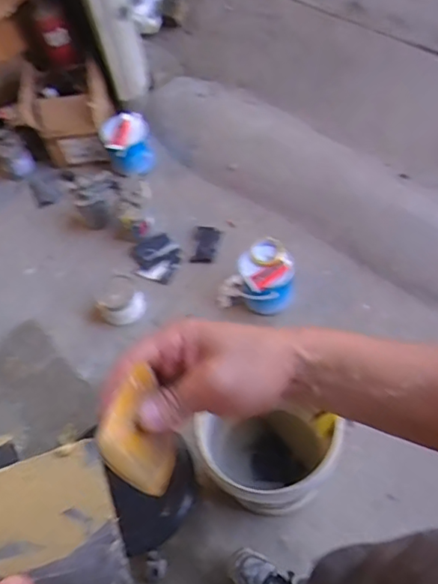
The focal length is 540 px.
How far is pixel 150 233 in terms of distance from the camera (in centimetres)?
187.9

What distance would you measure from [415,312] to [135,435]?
150.0 centimetres

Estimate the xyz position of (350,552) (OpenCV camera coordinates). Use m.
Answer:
(0.207, 0.409, 0.826)

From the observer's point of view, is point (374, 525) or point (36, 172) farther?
point (36, 172)

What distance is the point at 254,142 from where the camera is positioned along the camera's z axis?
2.13 meters

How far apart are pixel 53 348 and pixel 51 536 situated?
1481 mm

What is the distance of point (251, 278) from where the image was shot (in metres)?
1.58

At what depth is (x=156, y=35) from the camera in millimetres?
2378

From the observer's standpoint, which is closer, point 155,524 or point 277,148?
point 155,524

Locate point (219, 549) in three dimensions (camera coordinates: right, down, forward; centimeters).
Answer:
(0.0, 66.0, 135.4)

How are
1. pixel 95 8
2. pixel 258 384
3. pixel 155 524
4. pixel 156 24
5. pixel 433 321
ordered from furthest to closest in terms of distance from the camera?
pixel 156 24 → pixel 95 8 → pixel 433 321 → pixel 155 524 → pixel 258 384

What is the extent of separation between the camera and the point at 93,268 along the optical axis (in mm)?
1873

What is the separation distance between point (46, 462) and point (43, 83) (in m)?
2.00

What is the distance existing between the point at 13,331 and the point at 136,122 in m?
0.83

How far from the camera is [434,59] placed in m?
2.10

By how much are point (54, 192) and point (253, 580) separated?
1.56 m

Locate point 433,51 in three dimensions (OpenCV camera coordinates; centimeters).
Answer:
(82.3, -91.7, 210.0)

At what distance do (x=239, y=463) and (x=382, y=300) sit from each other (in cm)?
68.9

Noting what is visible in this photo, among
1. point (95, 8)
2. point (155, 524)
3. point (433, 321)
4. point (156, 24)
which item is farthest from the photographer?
point (156, 24)

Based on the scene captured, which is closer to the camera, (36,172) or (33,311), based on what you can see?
(33,311)

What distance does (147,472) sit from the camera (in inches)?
13.48

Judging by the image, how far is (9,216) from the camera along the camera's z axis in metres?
2.08

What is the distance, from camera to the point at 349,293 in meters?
1.70
